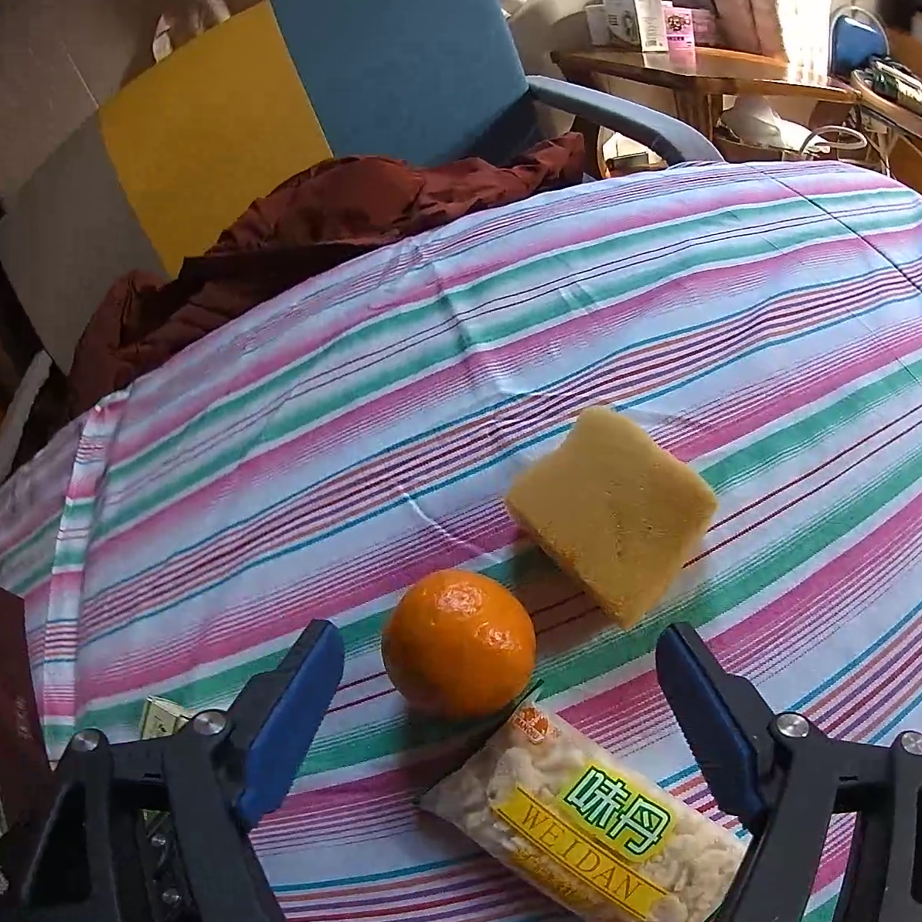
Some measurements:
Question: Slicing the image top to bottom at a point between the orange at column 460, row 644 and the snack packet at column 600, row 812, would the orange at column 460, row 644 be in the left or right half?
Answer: left

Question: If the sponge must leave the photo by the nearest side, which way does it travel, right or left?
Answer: right

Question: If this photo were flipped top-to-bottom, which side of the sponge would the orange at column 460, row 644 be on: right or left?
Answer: left

